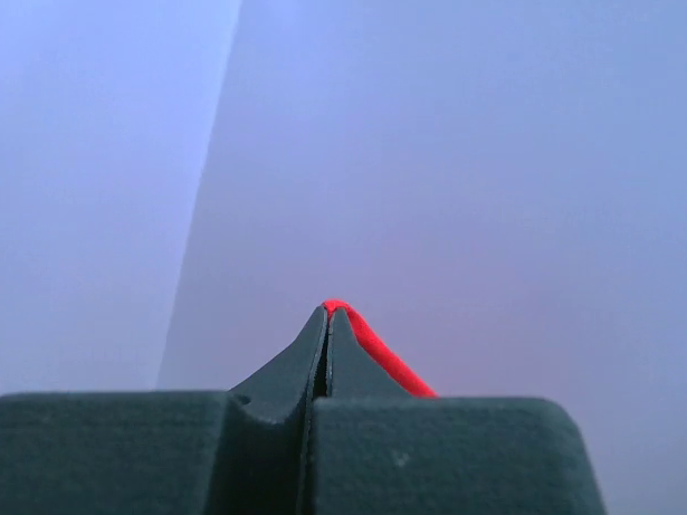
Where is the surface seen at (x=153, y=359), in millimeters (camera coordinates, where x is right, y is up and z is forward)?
(-336, -180, 772)

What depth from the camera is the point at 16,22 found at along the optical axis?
37.5 centimetres

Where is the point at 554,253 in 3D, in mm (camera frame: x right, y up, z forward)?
(289, 6, 592)

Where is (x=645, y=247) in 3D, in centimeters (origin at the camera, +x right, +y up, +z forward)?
(39.3, 1.3, 56.0)

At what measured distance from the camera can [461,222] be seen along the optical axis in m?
0.615

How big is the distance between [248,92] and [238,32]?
0.265ft

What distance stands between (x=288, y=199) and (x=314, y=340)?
1.889 ft

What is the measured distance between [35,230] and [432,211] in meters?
0.477

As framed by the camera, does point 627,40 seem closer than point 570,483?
No

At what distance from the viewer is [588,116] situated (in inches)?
21.34

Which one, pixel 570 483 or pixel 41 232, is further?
pixel 41 232

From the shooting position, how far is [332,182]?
2.130 feet

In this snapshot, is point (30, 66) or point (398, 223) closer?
point (30, 66)

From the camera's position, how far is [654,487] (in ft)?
2.265

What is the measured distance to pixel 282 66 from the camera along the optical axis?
0.622 meters

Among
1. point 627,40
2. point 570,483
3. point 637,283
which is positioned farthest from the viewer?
point 637,283

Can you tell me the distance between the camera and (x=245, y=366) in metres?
0.786

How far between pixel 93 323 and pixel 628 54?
2.431 ft

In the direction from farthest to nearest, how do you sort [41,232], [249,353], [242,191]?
[249,353], [242,191], [41,232]

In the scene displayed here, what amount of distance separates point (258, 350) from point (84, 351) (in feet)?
0.928

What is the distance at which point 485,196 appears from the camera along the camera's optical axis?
596 millimetres

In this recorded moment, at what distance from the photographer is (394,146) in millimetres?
612

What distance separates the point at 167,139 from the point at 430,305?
0.447 meters
